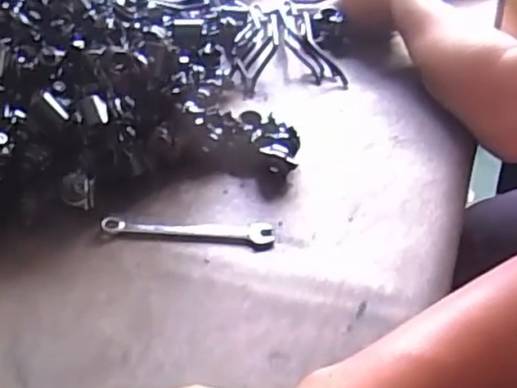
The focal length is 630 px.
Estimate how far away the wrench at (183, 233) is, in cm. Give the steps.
Opposite edges: (100, 229), (275, 236)
Actual size across the view ≈ 17.1 cm
Size in the image = √((275 - 100)² + (236 - 229)²) = 175 px
Distance = focal length · actual size / size in the image = 630 · 17.1 / 175 = 61.6 cm
